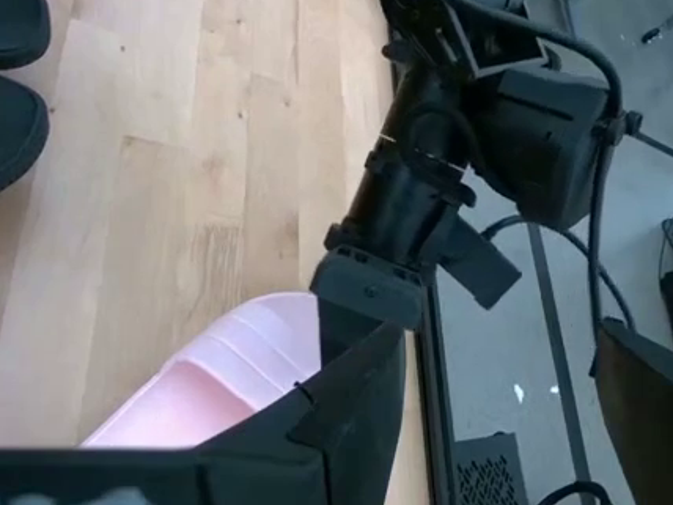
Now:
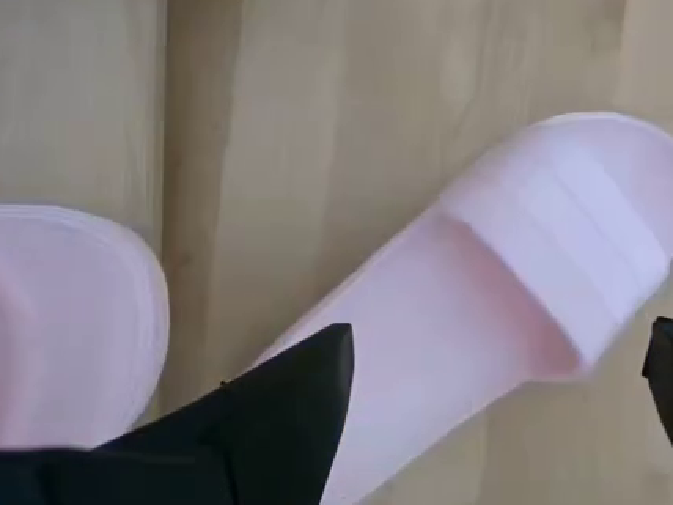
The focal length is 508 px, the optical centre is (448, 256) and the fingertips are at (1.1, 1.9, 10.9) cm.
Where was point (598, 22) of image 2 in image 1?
[283, 241]
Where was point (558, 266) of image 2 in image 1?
[262, 384]
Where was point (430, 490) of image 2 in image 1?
out of view
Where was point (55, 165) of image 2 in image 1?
out of view
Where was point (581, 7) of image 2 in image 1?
[271, 233]
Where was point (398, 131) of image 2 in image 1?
[146, 317]
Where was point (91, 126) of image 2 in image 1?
out of view
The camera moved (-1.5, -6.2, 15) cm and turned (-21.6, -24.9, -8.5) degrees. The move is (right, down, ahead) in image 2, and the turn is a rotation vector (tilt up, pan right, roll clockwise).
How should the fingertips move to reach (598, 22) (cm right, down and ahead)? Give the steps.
Match in image 1: (283, 241)
Lens distortion: small
Corrected for the turn = (283, 241) rotated by (21.6, 24.9, 8.5) degrees = (526, 31)
Shift in x = 526 - 598 = -72 px
Pixels from centre = 526 - 448 = 78 px
Depth = (focal length * move right - pixels from centre * move ahead) / shift = (508 * (-1.5) - 78 * 15) / (-72) = (-762 - 1170) / (-72) = -1932 / (-72) = 26.8 cm
Right of the camera ≈ 8.0 cm
Down from the camera ≈ -12.5 cm
From the fingertips = (right, down, depth) - fingertips = (8.0, -12.5, 26.8) - (1.1, 1.9, 10.9) = (6.9, -14.4, 15.9) cm
Between the fingers? no
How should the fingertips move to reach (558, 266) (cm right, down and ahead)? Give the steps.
Match in image 1: (262, 384)
Lens distortion: small
Corrected for the turn = (262, 384) rotated by (21.6, 24.9, 8.5) degrees = (492, 175)
Shift in y = 175 - 266 = -91 px
Pixels from centre = 175 - 256 = -81 px
Depth = (focal length * move down - pixels from centre * move ahead) / shift = (508 * (-6.2) - (-81) * 15) / (-91) = (-3149.6 - (-1215)) / (-91) = -1934.6 / (-91) = 21.3 cm
Right of the camera = (x - centre x) * depth / focal length = (558 - 448) * 21.3 / 508 = 4.6 cm
Down from the camera = (y - centre y) * depth / focal length = (266 - 256) * 21.3 / 508 = 0.4 cm
From the fingertips = (right, down, depth) - fingertips = (4.6, 0.4, 21.3) - (1.1, 1.9, 10.9) = (3.5, -1.5, 10.4) cm
Between the fingers? no
